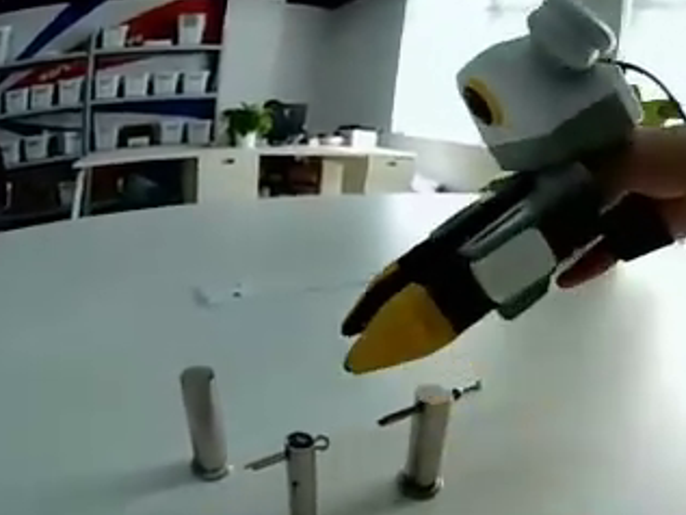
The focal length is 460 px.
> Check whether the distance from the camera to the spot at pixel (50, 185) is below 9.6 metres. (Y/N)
Y.
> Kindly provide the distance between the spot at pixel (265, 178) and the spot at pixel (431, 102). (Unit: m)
1.653
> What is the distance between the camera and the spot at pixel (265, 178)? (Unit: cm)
388.0
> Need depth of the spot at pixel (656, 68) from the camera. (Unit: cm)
209.0
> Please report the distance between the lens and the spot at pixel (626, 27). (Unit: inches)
87.3
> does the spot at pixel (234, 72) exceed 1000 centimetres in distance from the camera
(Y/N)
N.
